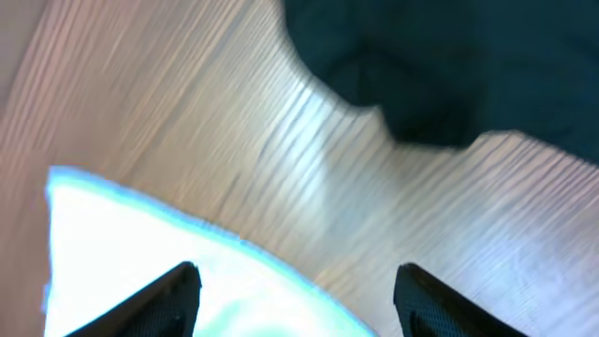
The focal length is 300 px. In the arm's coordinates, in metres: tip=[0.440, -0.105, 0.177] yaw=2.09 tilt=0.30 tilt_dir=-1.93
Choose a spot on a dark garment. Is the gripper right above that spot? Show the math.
Dark garment: pixel (471, 66)
Where the gripper would land: (336, 167)
Offset right in the image ≈ 0.097 m
Offset up in the image ≈ 0.083 m
Image right, in the arm's axes = (cos(yaw), sin(yaw)) = (cos(2.09), sin(2.09)) = (-0.496, 0.868)
Image up, in the arm's axes = (-sin(yaw), cos(yaw)) = (-0.868, -0.496)
Move = offset right × image right + offset up × image up = 0.097 × (-0.496, 0.868) + 0.083 × (-0.868, -0.496) = (-0.120, 0.043) m
Target = tip + move = (0.440, -0.105) + (-0.120, 0.043) = (0.320, -0.062) m
Length of the move = √((-0.120)² + 0.043²) = 0.127 m
Lined up (within 0.02 m)? 0.127 ≥ 0.02, so no
